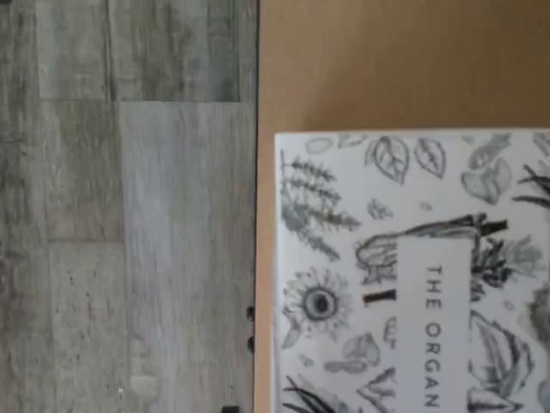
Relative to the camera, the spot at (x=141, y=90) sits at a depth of 35.3 cm.
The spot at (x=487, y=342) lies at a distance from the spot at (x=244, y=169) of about 27.1 cm.
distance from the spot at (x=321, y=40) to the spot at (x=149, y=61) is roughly 13.3 cm
